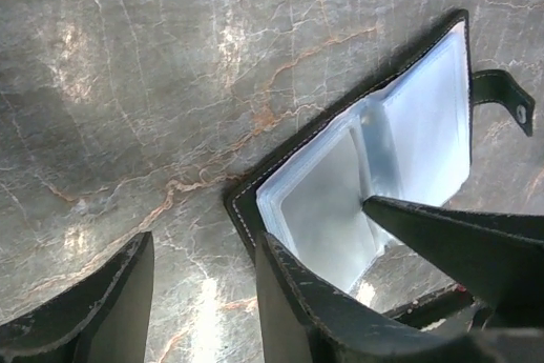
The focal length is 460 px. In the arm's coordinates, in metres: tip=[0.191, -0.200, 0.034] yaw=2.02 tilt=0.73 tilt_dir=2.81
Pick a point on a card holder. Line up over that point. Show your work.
Card holder: at (383, 146)
Spot straight below the gripper: (164, 213)
Offset right in the image ≈ 0.112 m
Offset up in the image ≈ 0.011 m
Image right, in the arm's axes = (cos(yaw), sin(yaw)) = (cos(2.02), sin(2.02)) = (-0.434, 0.901)
Image up, in the arm's axes = (-sin(yaw), cos(yaw)) = (-0.901, -0.434)
Move = offset right * image right + offset up * image up = 0.112 * (-0.434, 0.901) + 0.011 * (-0.901, -0.434) = (-0.059, 0.096) m
New position = tip + move = (0.191, -0.200) + (-0.059, 0.096) = (0.132, -0.104) m
Distance to move = sqrt((-0.059)^2 + 0.096^2) = 0.113 m
Lined up before moving (within 0.02 m)? 0.113 >= 0.02, so no
